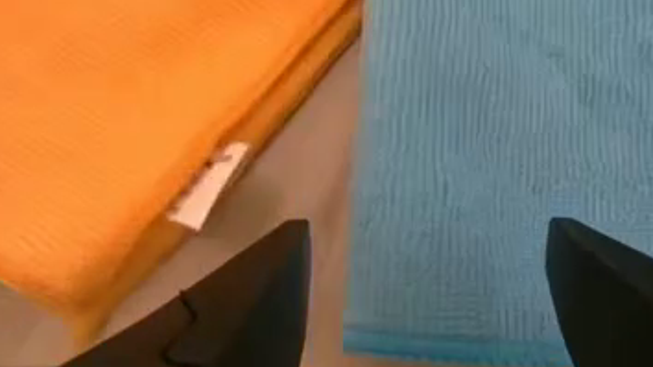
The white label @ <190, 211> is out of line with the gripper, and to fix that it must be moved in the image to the right.
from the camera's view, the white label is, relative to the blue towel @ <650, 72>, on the left.
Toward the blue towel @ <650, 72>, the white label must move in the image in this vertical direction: up.
